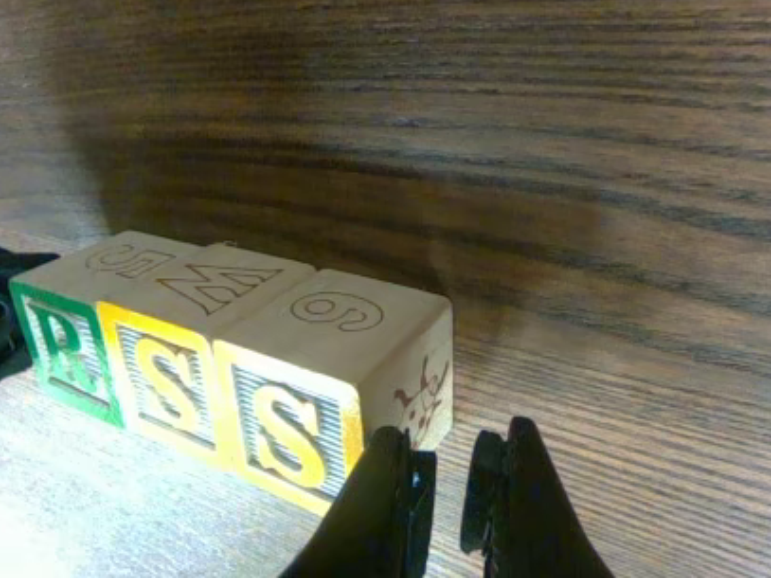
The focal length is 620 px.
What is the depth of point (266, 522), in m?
0.172
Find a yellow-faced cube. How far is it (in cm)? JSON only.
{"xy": [163, 319], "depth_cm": 10.8}
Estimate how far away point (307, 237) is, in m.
0.124
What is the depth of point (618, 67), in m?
0.084
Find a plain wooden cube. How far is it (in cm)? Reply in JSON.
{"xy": [336, 359], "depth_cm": 9.5}
